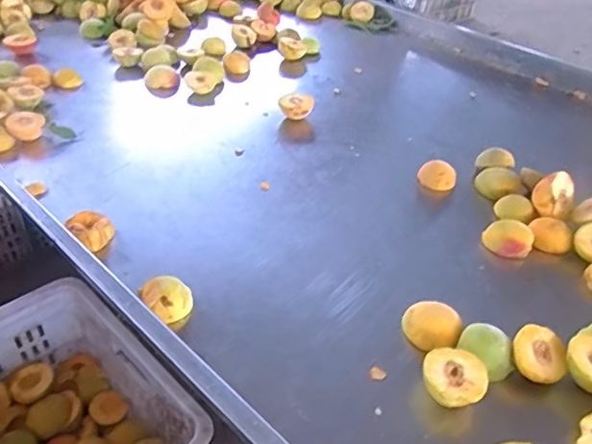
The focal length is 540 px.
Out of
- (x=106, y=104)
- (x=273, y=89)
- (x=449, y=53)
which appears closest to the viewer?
(x=106, y=104)

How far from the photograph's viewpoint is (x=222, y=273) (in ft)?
2.19

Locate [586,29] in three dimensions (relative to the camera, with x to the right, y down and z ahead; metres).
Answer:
(1.328, -0.880, 2.453)

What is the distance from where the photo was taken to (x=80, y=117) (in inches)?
36.86

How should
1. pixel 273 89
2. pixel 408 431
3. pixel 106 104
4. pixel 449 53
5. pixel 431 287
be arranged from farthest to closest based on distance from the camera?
pixel 449 53 → pixel 273 89 → pixel 106 104 → pixel 431 287 → pixel 408 431

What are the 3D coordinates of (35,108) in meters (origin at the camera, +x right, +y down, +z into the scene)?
(-0.454, -0.198, 0.934)

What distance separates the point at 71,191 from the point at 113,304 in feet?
0.97

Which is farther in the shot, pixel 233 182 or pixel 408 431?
pixel 233 182

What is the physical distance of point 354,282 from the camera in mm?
679

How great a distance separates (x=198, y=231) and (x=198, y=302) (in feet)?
0.41

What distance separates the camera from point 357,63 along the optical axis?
1.20m

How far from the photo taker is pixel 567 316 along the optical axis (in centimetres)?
66.1

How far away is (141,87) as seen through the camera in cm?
103.6

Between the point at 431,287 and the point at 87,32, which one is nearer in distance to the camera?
the point at 431,287

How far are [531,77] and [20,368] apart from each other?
3.782ft

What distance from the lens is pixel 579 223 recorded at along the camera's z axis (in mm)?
761

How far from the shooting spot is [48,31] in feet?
4.06

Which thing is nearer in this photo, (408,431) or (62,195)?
(408,431)

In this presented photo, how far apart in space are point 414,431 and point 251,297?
23.6 cm

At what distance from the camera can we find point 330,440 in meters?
0.52

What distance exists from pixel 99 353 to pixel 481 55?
103.9 cm

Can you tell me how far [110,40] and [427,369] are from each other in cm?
94.4

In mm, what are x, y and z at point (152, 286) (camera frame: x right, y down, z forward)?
(-167, 75, 624)
